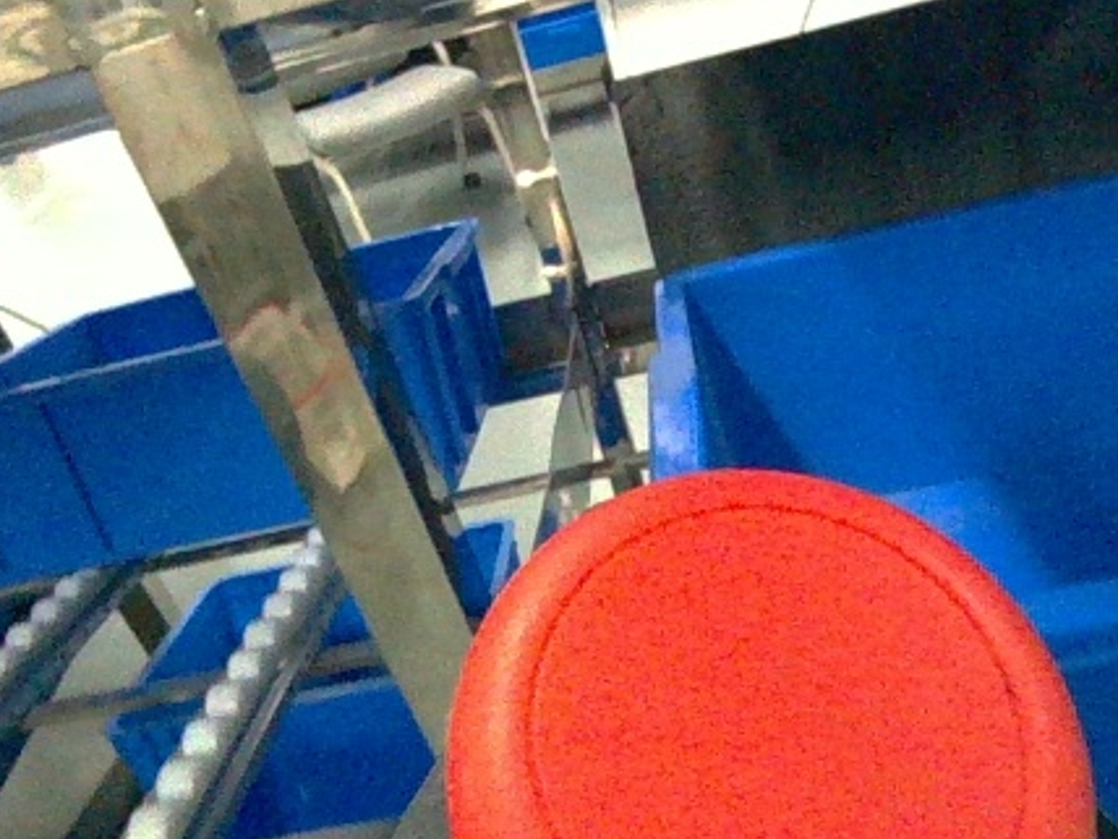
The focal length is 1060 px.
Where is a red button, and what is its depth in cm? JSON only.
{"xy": [769, 751], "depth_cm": 6.3}
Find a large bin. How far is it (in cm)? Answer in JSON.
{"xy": [103, 445], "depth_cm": 84.9}
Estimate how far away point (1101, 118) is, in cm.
56.2
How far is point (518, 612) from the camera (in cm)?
6.6
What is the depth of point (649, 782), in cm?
6.1
